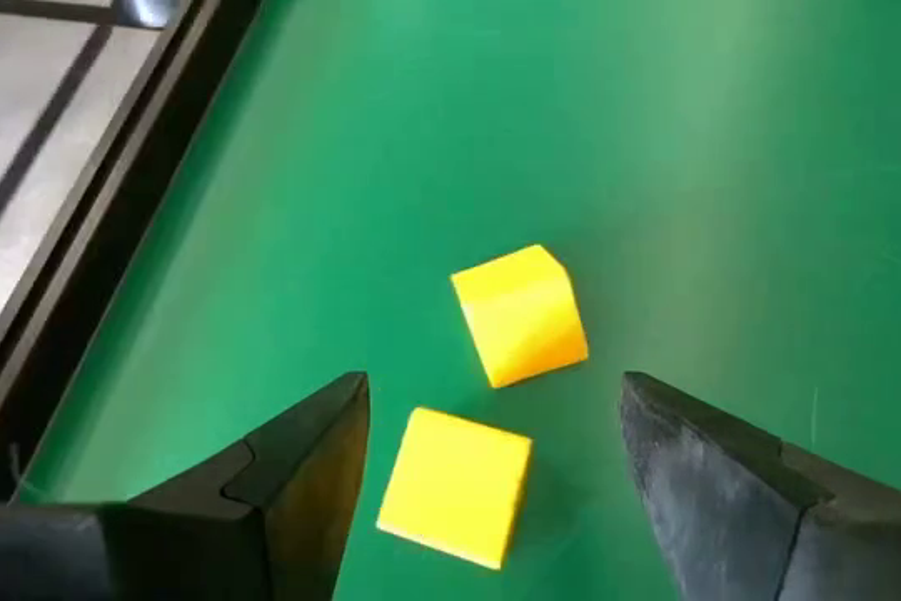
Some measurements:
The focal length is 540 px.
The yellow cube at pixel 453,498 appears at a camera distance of 4.7 inches.
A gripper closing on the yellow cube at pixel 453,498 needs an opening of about 1.1 inches.
